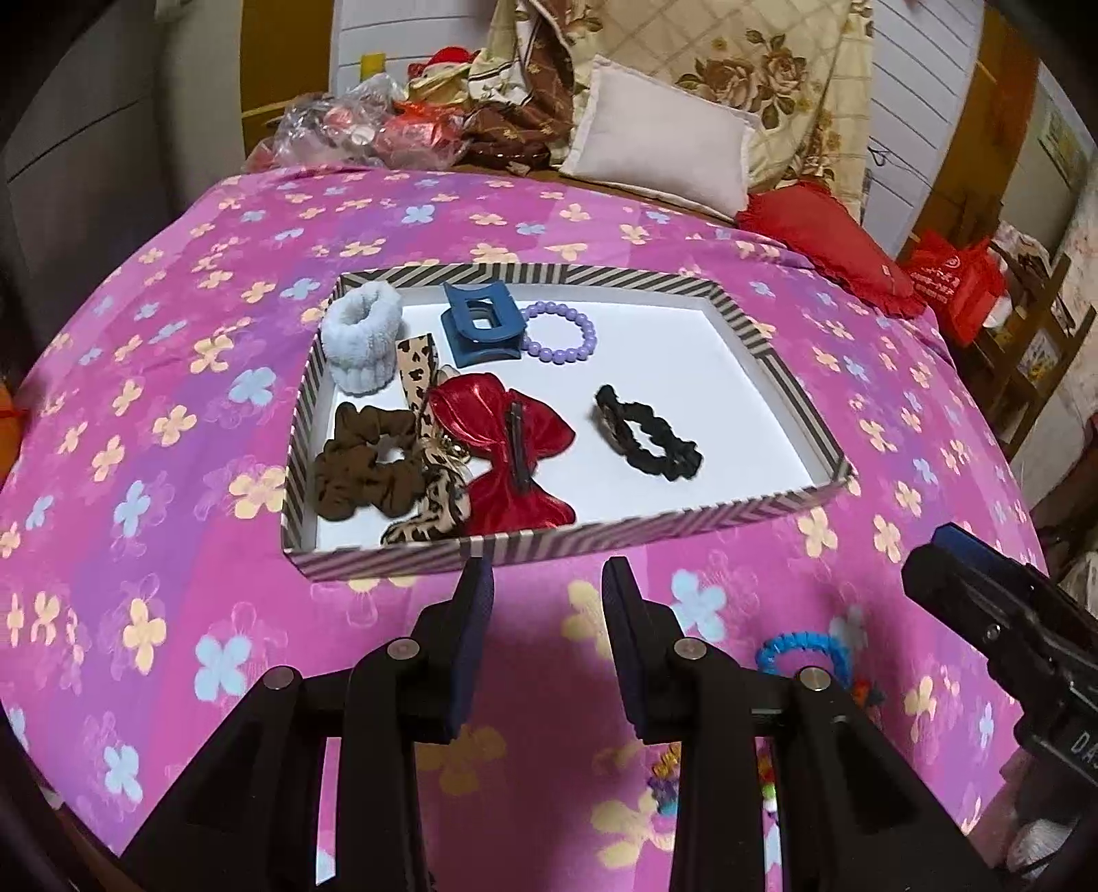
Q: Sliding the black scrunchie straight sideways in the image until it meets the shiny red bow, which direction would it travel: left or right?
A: left
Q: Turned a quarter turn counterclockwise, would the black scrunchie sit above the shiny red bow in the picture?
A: yes
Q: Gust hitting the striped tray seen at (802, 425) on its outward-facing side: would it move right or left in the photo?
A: left
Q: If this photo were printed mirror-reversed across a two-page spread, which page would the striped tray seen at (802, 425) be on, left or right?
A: left
